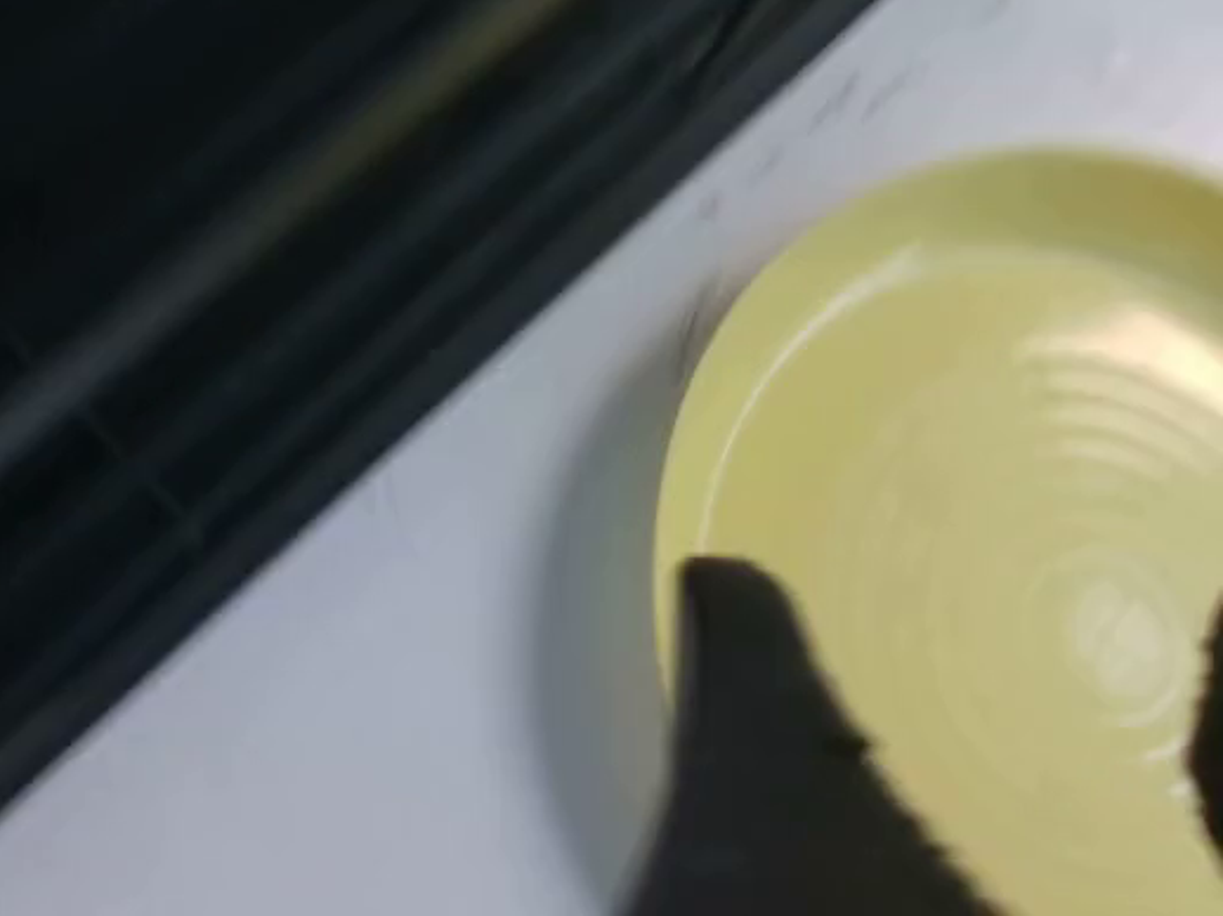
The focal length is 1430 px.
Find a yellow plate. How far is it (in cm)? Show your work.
Location: (952, 419)
Edge pixels: (938, 171), (938, 836)
Apparent size = 836 − 171 = 665 px
Actual size ≈ 13.0 cm
Distance from the camera = focal length × actual size / apparent size = 1430 × 13.0 / 665 = 28.0 cm
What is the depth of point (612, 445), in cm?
28.6
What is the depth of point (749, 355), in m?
0.283
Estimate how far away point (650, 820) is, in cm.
25.8
